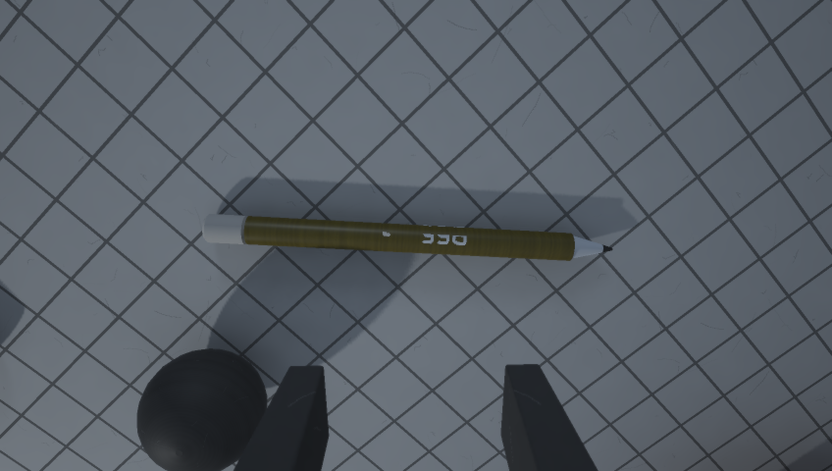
You point straight at the ball after moving 6.8 cm to the left and 4.9 cm down.
Measured from the fingertips in the gripper frame, the point at (121, 201) lies 10.4 cm to the left, 0.9 cm up and 9.8 cm forward.
The axial distance from the jaws to the ball is 5.9 cm.
Relative to the end effector, the point at (673, 319) falls on the right.
In the gripper's forward direction, the gap from the tips to the point at (413, 24) measures 10.1 cm.
The distance separating the pen from the fingertips is 8.9 cm.
To bring the jaws onto the point at (413, 24) vertically in the wrist view, the gripper should travel 6.8 cm up.
